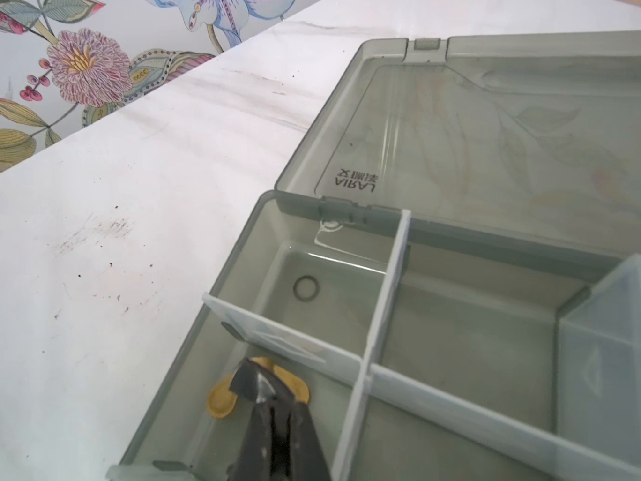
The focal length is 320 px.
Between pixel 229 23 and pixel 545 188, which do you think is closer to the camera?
pixel 545 188

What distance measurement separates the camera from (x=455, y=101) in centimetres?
25.1

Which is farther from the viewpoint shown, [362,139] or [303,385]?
[362,139]

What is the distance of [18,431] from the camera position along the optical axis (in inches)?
6.45

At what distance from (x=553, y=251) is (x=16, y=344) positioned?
314 millimetres

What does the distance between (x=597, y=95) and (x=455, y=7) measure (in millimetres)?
163

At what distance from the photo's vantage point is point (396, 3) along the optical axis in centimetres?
35.0

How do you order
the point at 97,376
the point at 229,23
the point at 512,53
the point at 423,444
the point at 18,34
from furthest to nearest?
the point at 229,23 → the point at 18,34 → the point at 512,53 → the point at 97,376 → the point at 423,444

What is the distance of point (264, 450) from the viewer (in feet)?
0.234

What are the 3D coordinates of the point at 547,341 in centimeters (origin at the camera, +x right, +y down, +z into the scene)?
(10.2, 4.3, 16.1)

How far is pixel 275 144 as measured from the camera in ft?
0.863

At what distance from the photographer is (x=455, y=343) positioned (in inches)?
6.43

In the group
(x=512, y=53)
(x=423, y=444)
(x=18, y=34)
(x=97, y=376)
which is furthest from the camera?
(x=18, y=34)

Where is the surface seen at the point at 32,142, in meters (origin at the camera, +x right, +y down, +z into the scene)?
(-0.372, -0.119, 0.356)

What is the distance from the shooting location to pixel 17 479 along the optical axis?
15.1 centimetres

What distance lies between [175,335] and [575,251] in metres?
0.198

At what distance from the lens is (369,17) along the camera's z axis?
0.346 metres

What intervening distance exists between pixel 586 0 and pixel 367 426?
367 mm

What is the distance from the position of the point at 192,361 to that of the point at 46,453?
11.6 centimetres

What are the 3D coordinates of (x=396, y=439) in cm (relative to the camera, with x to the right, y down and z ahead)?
(3.2, 8.1, 14.4)

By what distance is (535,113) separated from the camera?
0.768 feet

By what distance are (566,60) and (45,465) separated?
1.364 ft

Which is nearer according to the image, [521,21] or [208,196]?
[208,196]
